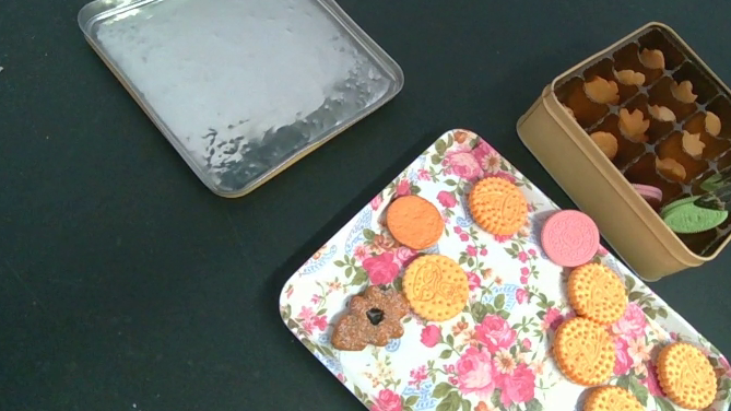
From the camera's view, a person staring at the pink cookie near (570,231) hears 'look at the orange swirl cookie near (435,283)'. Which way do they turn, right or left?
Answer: left
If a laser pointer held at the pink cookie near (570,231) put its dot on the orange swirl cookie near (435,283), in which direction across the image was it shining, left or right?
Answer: left
